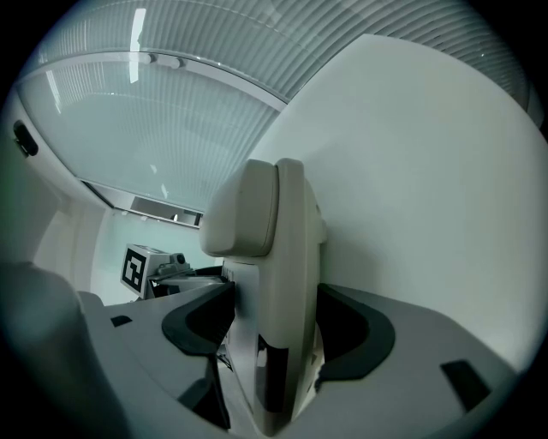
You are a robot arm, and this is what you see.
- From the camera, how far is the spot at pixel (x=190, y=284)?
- It's about 0.145 meters away.
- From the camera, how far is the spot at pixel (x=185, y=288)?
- It's about 0.143 meters away.
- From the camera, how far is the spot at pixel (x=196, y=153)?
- It's about 0.511 meters away.
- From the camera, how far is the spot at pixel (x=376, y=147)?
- It's about 0.092 meters away.
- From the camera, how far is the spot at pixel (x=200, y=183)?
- It's about 0.716 meters away.
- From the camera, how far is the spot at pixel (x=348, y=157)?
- It's about 0.118 meters away.
